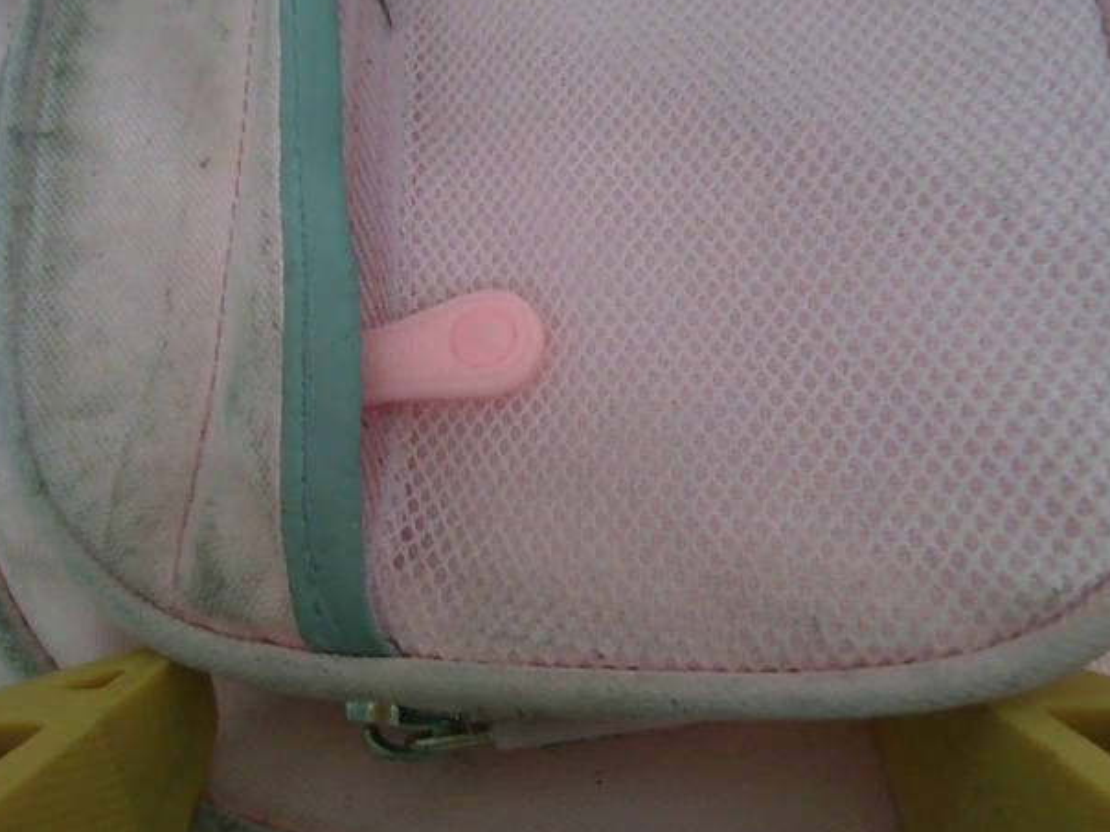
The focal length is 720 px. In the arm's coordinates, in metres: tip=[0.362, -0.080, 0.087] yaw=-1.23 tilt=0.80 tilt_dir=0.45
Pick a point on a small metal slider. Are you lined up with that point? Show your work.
Small metal slider: pixel (405, 728)
Where the gripper would land if lowered vertically: (544, 678)
Offset right in the image ≈ -0.019 m
Offset up in the image ≈ -0.006 m
Image right, in the arm's axes = (cos(yaw), sin(yaw)) = (cos(-1.23), sin(-1.23)) = (0.334, -0.942)
Image up, in the arm's axes = (-sin(yaw), cos(yaw)) = (0.942, 0.334)
Move = offset right × image right + offset up × image up = -0.019 × (0.334, -0.942) + (-0.006) × (0.942, 0.334) = (-0.012, 0.016) m
New position = tip + move = (0.362, -0.080) + (-0.012, 0.016) = (0.350, -0.064) m
Distance to move = √((-0.012)² + 0.016²) = 0.02000 m
Lined up (within 0.02 m)? 0.02000 ≥ 0.02, so no
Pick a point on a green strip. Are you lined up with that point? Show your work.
Green strip: pixel (326, 338)
Where the gripper would land if lowered vertically: (544, 678)
Offset right in the image ≈ -0.023 m
Offset up in the image ≈ 0.039 m
Image right, in the arm's axes = (cos(yaw), sin(yaw)) = (cos(-1.23), sin(-1.23)) = (0.334, -0.942)
Image up, in the arm's axes = (-sin(yaw), cos(yaw)) = (0.942, 0.334)
Move = offset right × image right + offset up × image up = -0.023 × (0.334, -0.942) + 0.039 × (0.942, 0.334) = (0.029, 0.035) m
New position = tip + move = (0.362, -0.080) + (0.029, 0.035) = (0.391, -0.045) m
Distance to move = √(0.029² + 0.035²) = 0.045 m
Lined up (within 0.02 m)? 0.045 ≥ 0.02, so no
